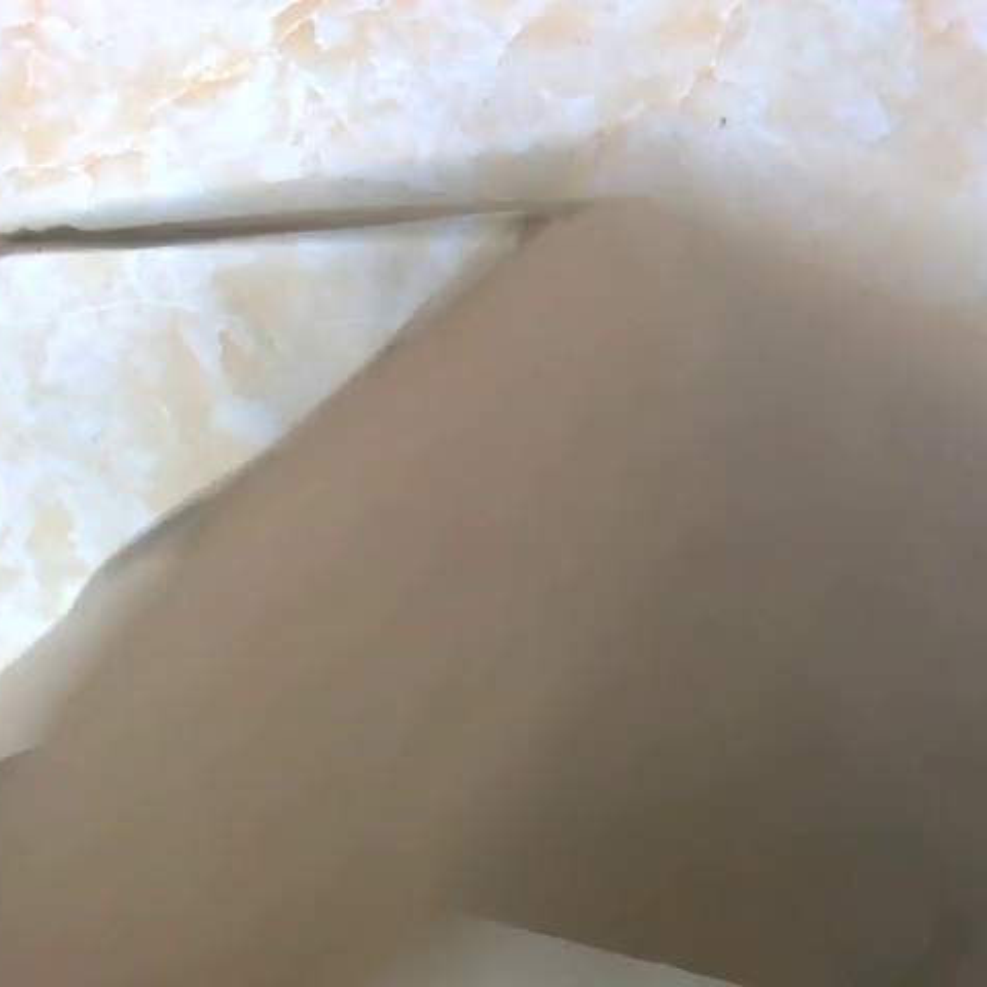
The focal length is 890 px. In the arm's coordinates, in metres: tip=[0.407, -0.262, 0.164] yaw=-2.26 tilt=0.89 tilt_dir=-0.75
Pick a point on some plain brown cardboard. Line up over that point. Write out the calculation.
Plain brown cardboard: pixel (747, 638)
Going straight down, the gripper lands at: (524, 562)
Gap right in the picture ≈ 0.077 m
Gap up in the picture ≈ -0.026 m
Picture right, in the arm's axes = (cos(yaw), sin(yaw)) = (cos(-2.26), sin(-2.26)) = (-0.636, -0.772)
Picture up, in the arm's axes = (-sin(yaw), cos(yaw)) = (0.772, -0.636)
Move = gap right · picture right + gap up · picture up = 0.077 · (-0.636, -0.772) + (-0.026) · (0.772, -0.636) = (-0.069, -0.043) m
New position = tip + move = (0.407, -0.262) + (-0.069, -0.043) = (0.338, -0.305) m
Distance to move = √((-0.069)² + (-0.043)²) = 0.081 m
Lined up before moving (within 0.02 m)? 0.081 ≥ 0.02, so no
